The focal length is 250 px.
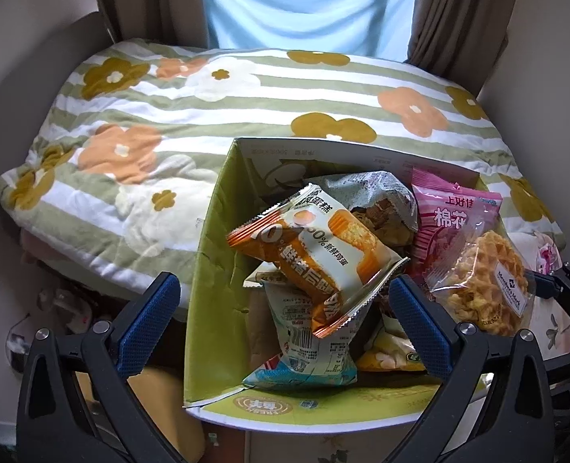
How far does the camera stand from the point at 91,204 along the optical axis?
0.477 m

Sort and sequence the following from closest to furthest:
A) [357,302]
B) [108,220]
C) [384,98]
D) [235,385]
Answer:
[357,302] < [235,385] < [108,220] < [384,98]

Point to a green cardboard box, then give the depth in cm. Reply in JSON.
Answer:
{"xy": [208, 280], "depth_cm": 19.5}

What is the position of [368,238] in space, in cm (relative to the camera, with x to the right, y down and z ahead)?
(6.3, 0.6, 18.0)

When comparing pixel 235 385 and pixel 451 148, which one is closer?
pixel 235 385

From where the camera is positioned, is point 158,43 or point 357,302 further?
point 158,43

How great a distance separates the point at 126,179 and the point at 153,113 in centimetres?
28.5

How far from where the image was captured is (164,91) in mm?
742

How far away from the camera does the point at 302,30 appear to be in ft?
3.182

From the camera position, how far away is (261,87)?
0.779 meters

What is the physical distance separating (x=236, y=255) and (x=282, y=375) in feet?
0.448

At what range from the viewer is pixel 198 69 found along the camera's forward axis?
813mm

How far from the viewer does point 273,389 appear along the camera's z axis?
0.212 metres

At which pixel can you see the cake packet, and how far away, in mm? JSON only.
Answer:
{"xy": [318, 264], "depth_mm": 167}

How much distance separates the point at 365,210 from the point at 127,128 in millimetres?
762

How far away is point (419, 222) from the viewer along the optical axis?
0.240 meters

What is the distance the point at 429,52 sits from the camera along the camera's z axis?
34.34 inches

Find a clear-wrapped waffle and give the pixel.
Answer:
[483, 280]

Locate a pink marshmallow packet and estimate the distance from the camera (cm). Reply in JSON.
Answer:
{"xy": [447, 220], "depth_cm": 21.8}

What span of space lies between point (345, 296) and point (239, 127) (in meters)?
0.654

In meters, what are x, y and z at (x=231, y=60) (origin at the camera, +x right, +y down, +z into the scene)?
(-0.226, -0.699, 0.832)
